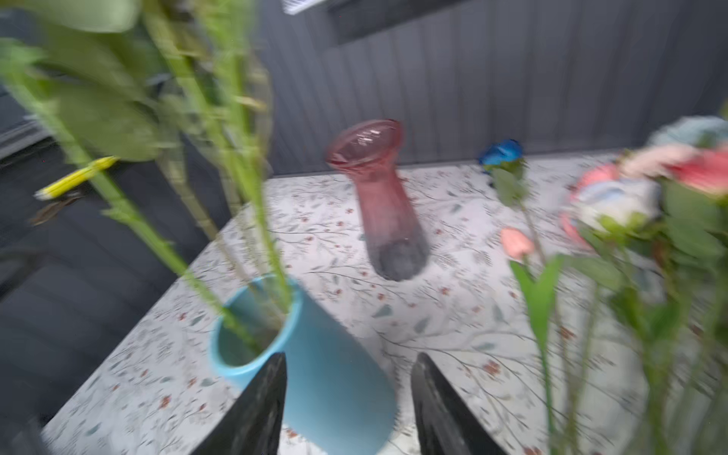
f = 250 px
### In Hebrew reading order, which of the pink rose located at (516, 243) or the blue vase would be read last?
The blue vase.

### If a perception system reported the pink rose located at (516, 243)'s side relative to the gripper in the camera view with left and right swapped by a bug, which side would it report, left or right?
Left.

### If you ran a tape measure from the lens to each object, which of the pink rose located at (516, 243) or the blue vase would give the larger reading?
The pink rose.

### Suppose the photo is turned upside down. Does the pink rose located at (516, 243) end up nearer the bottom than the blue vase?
Yes.

